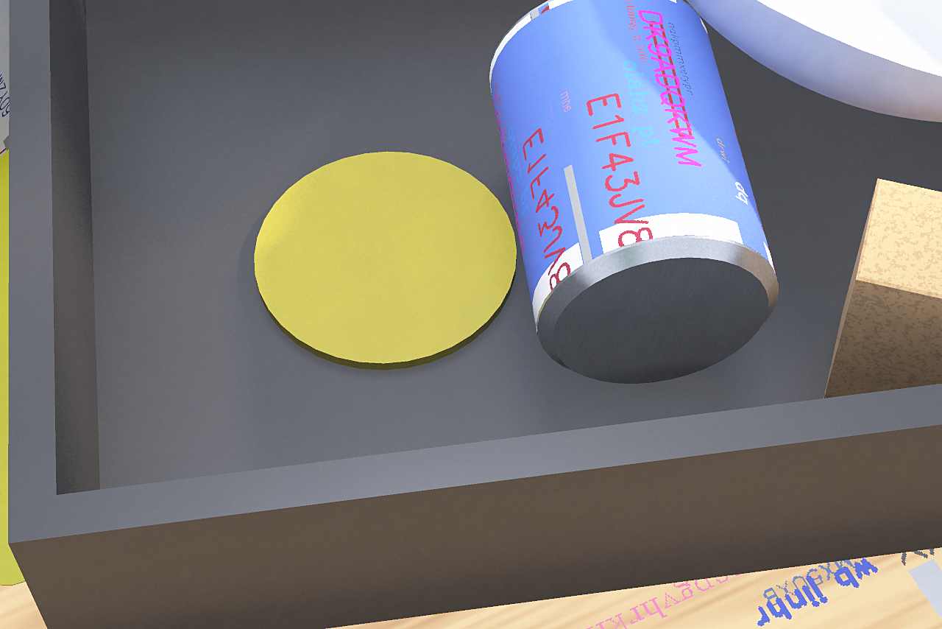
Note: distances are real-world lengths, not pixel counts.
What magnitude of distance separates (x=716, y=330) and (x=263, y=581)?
0.16 metres

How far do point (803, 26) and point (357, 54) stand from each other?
184 mm

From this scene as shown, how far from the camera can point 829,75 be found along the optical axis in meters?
0.57

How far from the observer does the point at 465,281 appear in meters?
0.62

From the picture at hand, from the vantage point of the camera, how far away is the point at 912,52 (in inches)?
26.04

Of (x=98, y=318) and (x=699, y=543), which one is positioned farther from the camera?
(x=98, y=318)

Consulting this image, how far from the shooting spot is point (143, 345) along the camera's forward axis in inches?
23.97

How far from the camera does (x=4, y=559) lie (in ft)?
1.87

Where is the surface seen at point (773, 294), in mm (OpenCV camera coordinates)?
(91, -6, 565)

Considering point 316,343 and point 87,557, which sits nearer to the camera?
point 87,557

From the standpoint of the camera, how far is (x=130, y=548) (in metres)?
0.50

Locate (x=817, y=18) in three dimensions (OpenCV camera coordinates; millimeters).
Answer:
(122, -104, 660)

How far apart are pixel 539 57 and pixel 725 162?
6.9 cm

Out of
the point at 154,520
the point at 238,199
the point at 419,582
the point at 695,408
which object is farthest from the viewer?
the point at 238,199

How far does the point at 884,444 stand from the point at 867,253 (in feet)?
0.20

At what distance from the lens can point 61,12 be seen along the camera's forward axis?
62.4 cm

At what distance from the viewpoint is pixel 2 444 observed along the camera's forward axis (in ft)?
1.94
